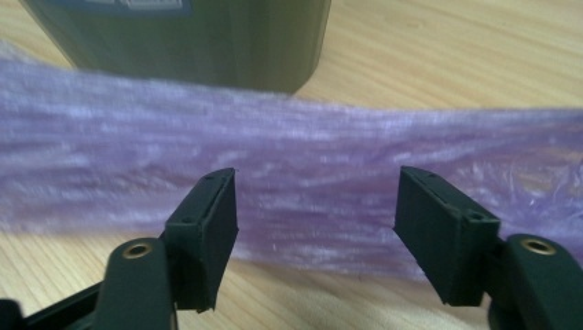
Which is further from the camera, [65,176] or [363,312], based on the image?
[65,176]

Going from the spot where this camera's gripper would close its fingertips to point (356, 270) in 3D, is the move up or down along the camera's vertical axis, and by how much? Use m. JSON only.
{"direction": "down", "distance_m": 0.037}

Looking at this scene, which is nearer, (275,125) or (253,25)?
(253,25)

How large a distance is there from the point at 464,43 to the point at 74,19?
0.807ft

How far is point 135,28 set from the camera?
119mm

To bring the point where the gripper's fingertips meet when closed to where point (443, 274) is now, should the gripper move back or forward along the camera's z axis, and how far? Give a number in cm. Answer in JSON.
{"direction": "back", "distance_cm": 4.0}

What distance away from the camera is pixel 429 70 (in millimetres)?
205

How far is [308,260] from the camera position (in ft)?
0.413

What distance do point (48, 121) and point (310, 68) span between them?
6.03 inches

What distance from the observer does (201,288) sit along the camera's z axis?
0.067m

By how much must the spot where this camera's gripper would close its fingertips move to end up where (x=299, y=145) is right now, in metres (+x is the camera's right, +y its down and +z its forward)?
(-0.004, -0.017, 0.047)

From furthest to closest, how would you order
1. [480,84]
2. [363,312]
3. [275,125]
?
[480,84]
[275,125]
[363,312]

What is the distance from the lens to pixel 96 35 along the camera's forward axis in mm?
123

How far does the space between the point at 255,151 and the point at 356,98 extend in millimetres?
75

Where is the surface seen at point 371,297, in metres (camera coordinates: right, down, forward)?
(0.032, 0.052, 0.117)

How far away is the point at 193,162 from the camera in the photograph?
152 mm

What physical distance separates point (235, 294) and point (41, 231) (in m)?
0.092

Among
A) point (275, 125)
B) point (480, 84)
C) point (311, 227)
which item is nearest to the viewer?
point (311, 227)

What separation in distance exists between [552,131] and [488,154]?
0.051 metres

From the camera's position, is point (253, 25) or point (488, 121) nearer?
point (253, 25)

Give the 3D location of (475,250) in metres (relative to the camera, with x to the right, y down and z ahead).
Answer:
(0.041, 0.019, 0.066)

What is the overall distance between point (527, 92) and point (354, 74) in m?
0.112

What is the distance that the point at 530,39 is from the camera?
0.758 feet

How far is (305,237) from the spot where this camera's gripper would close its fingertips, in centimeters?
3.2

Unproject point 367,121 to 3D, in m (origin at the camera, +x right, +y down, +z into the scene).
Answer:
(0.044, -0.025, 0.173)

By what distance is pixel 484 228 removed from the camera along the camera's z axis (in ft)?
0.213

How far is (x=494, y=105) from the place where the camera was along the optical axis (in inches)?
7.29
